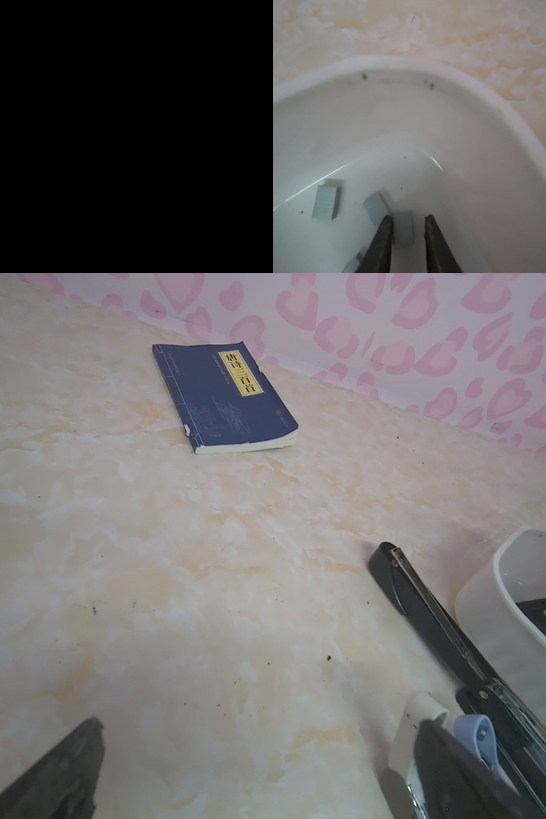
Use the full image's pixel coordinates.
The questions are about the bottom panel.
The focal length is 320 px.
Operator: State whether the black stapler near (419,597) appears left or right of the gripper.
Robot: Right!
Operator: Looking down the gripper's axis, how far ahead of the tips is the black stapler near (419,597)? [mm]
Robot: Around 181 mm forward.
